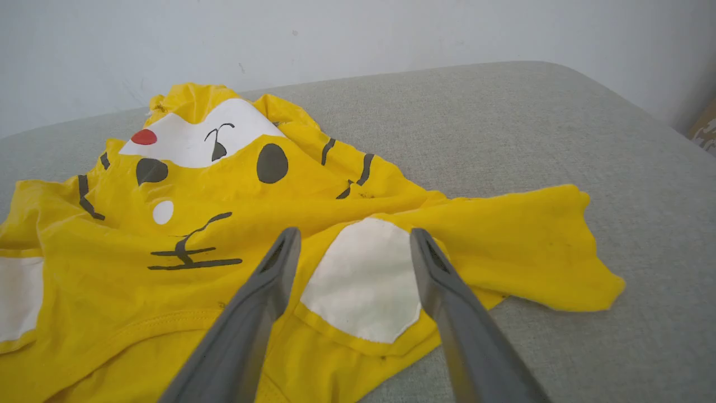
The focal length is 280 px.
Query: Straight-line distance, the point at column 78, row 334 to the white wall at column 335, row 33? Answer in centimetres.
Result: 54.3 cm
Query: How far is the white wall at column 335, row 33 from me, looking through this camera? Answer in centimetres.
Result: 51.1 cm
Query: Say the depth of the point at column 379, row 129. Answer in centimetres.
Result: 27.3 cm
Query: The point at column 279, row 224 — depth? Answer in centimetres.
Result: 17.4 cm
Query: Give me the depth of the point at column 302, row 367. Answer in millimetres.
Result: 132 mm
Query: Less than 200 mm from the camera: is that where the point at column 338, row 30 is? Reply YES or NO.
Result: NO
